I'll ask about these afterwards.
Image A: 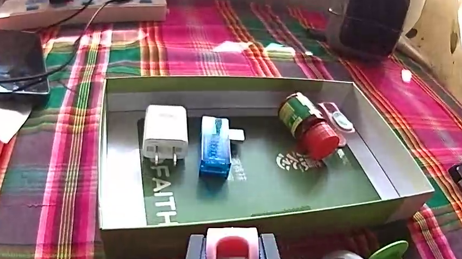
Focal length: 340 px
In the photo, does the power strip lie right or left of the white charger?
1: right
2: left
2
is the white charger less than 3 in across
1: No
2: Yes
2
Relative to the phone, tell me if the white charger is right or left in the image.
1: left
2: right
2
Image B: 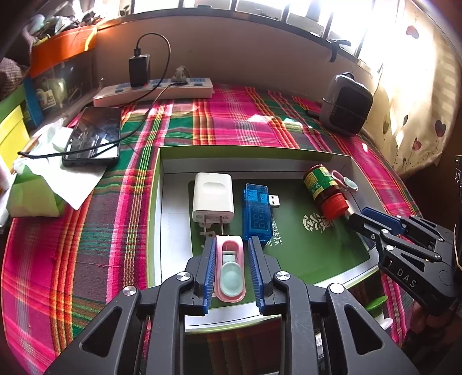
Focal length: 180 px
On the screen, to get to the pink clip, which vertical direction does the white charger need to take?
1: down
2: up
1
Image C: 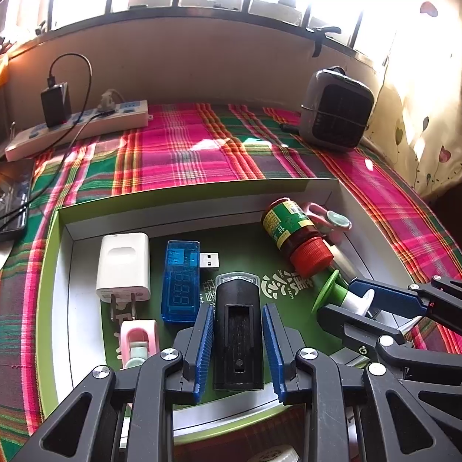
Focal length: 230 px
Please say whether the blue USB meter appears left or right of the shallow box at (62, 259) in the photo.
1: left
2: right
2
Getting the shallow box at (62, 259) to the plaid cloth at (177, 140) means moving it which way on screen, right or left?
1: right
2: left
1
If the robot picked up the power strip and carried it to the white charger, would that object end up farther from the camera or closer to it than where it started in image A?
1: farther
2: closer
2
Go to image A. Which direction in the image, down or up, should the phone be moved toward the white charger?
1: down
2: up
1
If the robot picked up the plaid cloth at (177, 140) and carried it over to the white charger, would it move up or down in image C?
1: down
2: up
1
